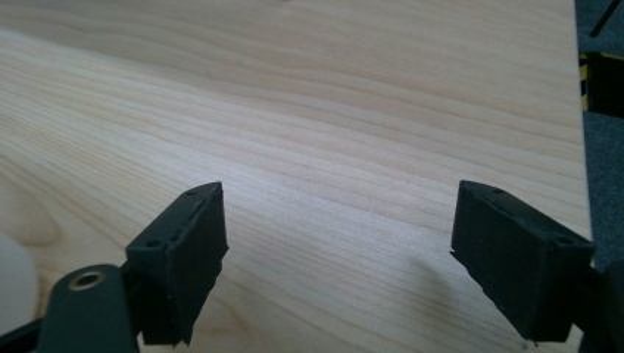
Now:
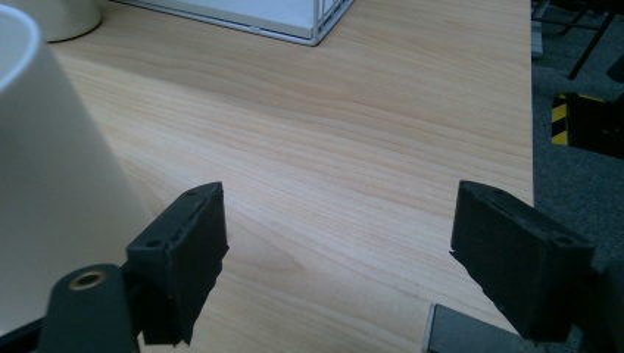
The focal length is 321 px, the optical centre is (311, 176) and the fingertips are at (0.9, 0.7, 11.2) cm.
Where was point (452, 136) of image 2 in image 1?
[469, 114]
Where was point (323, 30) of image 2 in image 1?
out of view
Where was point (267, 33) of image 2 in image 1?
out of view
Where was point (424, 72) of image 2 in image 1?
[431, 28]
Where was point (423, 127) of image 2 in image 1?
[428, 103]
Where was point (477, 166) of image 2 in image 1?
[505, 158]
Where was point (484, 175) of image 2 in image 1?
[514, 171]
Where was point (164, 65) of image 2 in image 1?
[90, 30]
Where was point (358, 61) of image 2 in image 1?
[343, 15]
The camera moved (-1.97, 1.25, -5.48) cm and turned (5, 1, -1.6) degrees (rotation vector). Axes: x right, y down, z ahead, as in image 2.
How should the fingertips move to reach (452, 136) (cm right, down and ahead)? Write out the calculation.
Match in image 1: (469, 114)
Lens distortion: small
With the camera's turn undone = (469, 114) rotated by (-5, -1, 1.6) degrees = (461, 147)
Shift in y = 147 - 136 = 11 px
Pixels from centre = 147 - 176 = -29 px
Depth = (focal length × move down - pixels from centre × move ahead) / shift = (321 × 1.25 - (-29) × (-5.48)) / 11 = (401.25 - 158.92) / 11 = 242.33 / 11 = 22.0 cm
Right of the camera = (x - centre x) × depth / focal length = (452 - 311) × 22.0 / 321 = 9.7 cm
Down from the camera = (y - centre y) × depth / focal length = (136 - 176) × 22.0 / 321 = -2.7 cm
Offset = (right, down, depth) - fingertips = (9.7, -2.7, 22.0) - (0.9, 0.7, 11.2) = (8.8, -3.4, 10.8) cm
If I closed now, would that point be between the fingertips? no
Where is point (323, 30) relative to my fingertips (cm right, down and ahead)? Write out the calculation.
Match in image 1: out of view, so can't triangulate
Depth ≈ 28.1 cm
Right of the camera = (x - centre x) × depth / focal length = (323 - 311) × 28.1 / 321 = 1.1 cm
Down from the camera = (y - centre y) × depth / focal length = (30 - 176) × 28.1 / 321 = -12.8 cm
Offset = (right, down, depth) - fingertips = (1.1, -12.8, 28.1) - (0.9, 0.7, 11.2) = (0.2, -13.5, 16.9) cm
If I closed now, would that point be between the fingertips? no
